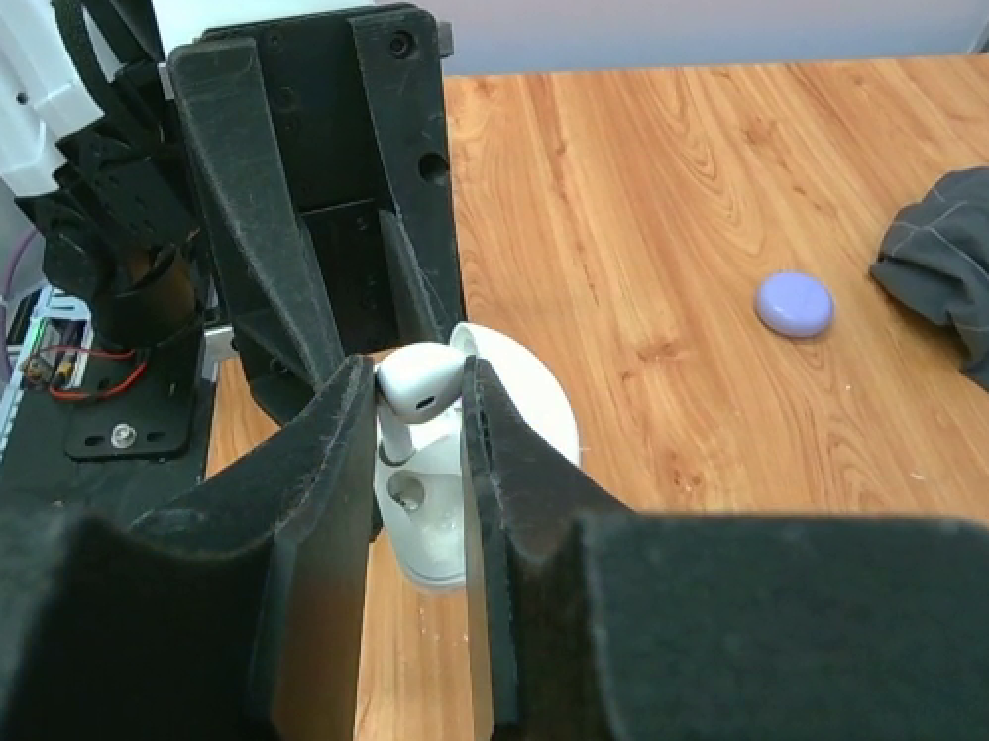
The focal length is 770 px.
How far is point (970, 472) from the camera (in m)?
0.45
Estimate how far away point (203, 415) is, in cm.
46.4
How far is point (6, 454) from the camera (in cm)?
44.2
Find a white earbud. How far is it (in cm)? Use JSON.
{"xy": [423, 375], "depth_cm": 13.6}
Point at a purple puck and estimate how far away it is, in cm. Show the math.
Pixel: (791, 302)
Endpoints: (760, 287), (831, 322)
Apparent size = √((831 − 760)² + (322 − 287)²) = 79 px
True size ≈ 4.9 cm
Distance = focal length × true size / apparent size = 770 × 4.9 / 79 = 47.8 cm
